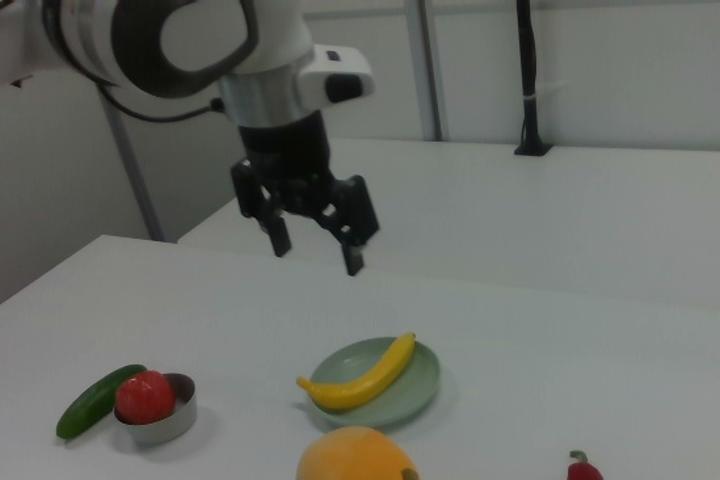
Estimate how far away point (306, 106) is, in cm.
66.9
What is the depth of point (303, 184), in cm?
72.8
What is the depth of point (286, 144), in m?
0.68
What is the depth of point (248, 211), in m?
0.80
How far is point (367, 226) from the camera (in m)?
0.74
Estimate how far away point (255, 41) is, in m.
0.61
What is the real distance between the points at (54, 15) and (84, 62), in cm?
4.0
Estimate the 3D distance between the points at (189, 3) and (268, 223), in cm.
27.3
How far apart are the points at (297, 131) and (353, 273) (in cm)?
15.5
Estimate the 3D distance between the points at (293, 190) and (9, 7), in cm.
26.5
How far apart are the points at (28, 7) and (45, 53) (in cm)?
3.4
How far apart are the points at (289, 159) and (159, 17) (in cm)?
17.8
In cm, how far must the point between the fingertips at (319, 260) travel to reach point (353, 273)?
5.0
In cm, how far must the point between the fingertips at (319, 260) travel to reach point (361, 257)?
5.9
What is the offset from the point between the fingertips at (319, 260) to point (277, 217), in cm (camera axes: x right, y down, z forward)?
-4.2, -4.4, -0.2
